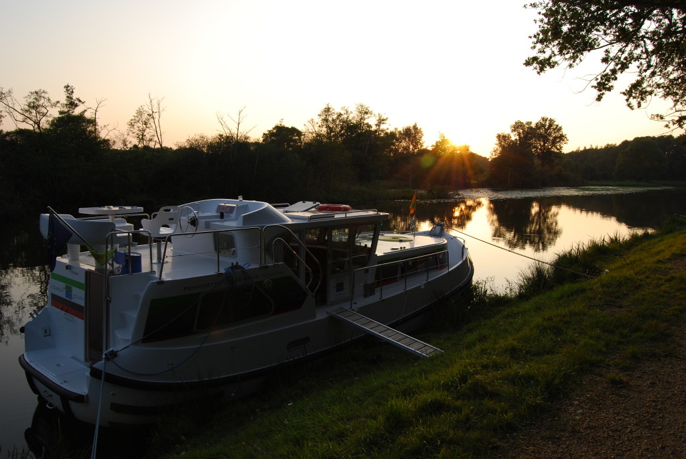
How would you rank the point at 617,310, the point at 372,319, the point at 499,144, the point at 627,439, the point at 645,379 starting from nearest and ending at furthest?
the point at 627,439
the point at 645,379
the point at 617,310
the point at 372,319
the point at 499,144

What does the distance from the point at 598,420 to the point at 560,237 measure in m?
20.2

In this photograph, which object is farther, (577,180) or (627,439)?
(577,180)

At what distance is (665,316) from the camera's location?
644 centimetres

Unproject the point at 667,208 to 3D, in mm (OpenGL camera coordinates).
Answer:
(25529, 1686, -35250)

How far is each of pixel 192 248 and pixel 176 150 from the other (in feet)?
106

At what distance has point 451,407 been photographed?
13.9 feet

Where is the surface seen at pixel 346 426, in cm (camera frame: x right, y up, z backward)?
(4, -188, -427)

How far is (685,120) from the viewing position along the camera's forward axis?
382 inches

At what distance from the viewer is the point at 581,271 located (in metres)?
11.7

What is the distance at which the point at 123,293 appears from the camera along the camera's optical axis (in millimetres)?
6031

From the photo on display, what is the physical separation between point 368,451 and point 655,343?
412cm

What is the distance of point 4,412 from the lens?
673cm

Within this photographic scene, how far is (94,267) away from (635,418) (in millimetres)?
6714

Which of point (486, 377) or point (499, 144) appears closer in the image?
point (486, 377)

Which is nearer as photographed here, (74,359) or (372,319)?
(74,359)

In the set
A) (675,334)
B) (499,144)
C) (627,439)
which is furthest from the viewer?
(499,144)

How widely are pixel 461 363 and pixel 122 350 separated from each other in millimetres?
4176

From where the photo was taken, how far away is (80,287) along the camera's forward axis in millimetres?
6359

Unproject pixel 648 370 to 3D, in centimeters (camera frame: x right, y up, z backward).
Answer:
(332, -154, -487)

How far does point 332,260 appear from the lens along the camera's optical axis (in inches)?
318

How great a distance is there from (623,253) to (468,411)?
12620 millimetres

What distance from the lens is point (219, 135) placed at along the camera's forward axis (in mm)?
35906
